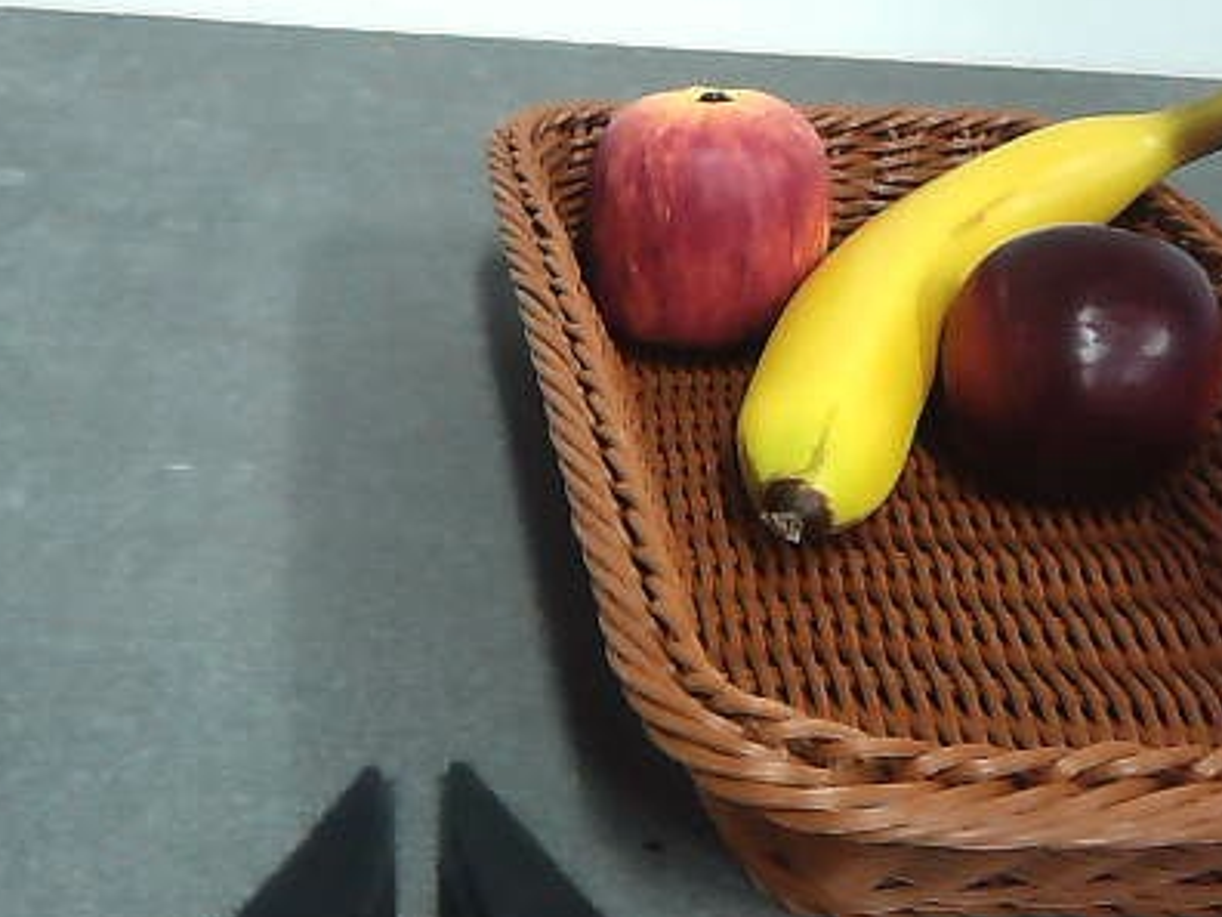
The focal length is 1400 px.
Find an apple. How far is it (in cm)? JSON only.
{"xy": [705, 217], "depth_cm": 37.2}
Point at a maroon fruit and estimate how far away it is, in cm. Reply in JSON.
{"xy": [1081, 353], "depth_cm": 32.5}
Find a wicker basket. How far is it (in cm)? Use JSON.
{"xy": [769, 745], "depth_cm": 20.9}
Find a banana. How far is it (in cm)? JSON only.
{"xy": [887, 297], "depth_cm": 35.6}
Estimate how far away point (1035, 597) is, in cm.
32.5
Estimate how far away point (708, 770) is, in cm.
20.8
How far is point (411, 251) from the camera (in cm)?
48.5
